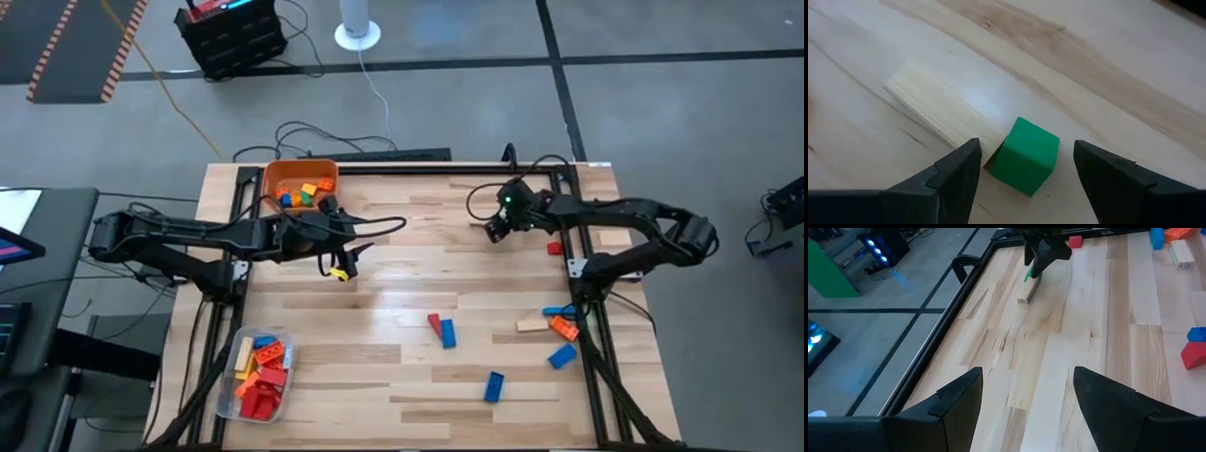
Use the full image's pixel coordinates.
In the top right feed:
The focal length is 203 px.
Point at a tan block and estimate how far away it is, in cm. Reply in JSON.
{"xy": [935, 105], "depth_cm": 12.7}
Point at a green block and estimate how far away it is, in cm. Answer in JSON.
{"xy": [1025, 155], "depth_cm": 11.1}
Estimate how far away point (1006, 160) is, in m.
0.12
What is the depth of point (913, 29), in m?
0.14
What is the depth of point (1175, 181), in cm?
6.3
